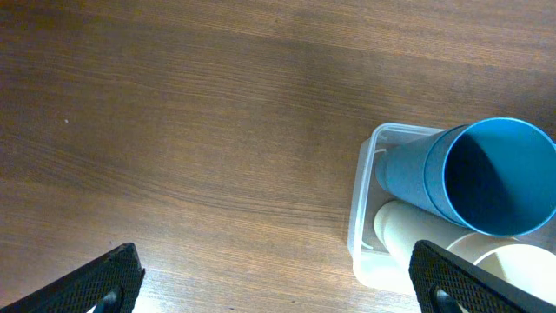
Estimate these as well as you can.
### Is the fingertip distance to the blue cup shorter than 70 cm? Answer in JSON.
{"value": true}

